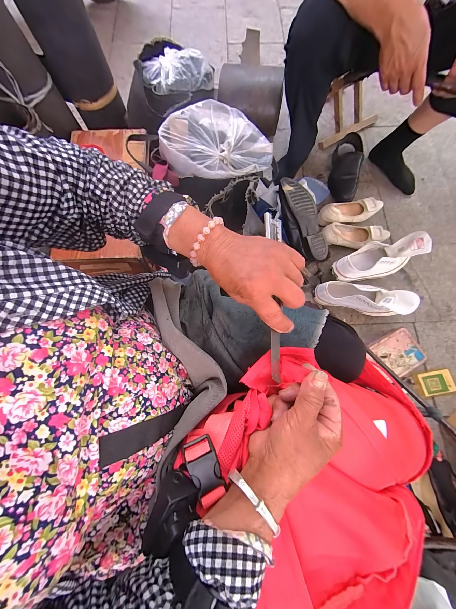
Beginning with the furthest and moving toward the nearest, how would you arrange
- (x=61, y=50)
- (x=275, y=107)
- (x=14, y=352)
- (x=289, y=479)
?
(x=275, y=107) > (x=61, y=50) > (x=289, y=479) > (x=14, y=352)

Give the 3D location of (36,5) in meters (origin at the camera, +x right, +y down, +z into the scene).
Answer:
(-0.457, -0.712, 0.513)

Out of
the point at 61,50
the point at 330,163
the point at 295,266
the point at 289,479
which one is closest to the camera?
the point at 289,479

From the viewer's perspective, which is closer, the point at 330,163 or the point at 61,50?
the point at 61,50

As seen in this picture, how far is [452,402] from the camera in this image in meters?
0.644

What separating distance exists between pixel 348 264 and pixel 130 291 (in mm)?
626

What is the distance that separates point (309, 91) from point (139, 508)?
96.2cm

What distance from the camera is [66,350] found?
17.7 cm

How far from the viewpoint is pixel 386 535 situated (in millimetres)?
250

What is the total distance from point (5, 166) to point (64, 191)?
0.142 feet

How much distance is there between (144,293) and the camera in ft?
1.050

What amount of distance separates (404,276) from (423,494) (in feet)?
2.053

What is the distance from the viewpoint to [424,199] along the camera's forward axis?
812 millimetres

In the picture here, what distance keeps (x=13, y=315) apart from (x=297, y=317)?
11.99 inches

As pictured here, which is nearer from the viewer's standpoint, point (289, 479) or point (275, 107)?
point (289, 479)

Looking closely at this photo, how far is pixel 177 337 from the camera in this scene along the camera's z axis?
26.5 cm

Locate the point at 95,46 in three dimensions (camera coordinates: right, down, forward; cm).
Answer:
(-37.0, -71.5, 59.8)

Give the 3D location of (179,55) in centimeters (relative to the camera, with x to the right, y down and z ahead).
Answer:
(-13.8, -71.1, 61.6)

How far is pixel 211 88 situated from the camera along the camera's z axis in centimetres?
67.1

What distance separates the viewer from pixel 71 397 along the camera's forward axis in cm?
17.7

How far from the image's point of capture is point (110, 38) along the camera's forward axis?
1035 millimetres

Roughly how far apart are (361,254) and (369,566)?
2.333 ft

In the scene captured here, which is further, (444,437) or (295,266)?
(444,437)
